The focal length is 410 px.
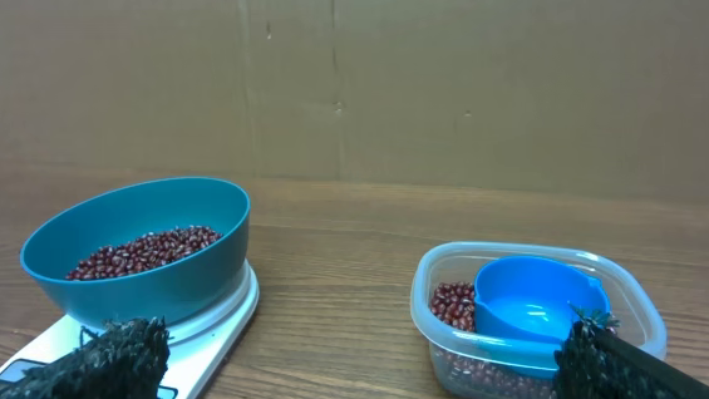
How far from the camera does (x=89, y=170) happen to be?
0.744 m

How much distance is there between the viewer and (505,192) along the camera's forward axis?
59.4 centimetres

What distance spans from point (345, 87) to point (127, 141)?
1.346 feet

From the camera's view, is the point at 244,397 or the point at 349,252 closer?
the point at 244,397

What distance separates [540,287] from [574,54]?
35.0cm

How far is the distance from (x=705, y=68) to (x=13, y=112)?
1.087 meters

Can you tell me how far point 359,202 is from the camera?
583 mm

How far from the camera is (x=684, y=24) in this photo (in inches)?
18.24

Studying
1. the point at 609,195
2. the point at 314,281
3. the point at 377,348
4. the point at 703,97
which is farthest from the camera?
the point at 609,195

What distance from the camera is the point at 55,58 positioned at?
0.685m

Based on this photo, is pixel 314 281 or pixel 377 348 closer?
pixel 377 348

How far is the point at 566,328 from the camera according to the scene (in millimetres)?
282

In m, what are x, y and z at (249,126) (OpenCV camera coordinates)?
(-0.168, -0.118, 0.655)

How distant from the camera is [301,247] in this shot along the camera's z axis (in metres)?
0.482

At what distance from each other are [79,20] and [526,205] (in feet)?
2.422

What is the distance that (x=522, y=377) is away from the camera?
10.01 inches

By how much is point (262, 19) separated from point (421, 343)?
0.486m

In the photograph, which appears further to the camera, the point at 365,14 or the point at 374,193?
the point at 374,193

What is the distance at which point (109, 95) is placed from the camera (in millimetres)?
690

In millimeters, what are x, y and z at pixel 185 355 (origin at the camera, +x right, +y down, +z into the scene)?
(-127, 117, 310)

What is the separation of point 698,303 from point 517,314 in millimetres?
206

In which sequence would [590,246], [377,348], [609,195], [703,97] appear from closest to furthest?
[377,348] → [590,246] → [703,97] → [609,195]

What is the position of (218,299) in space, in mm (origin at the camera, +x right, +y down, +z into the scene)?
(-110, 81, 338)
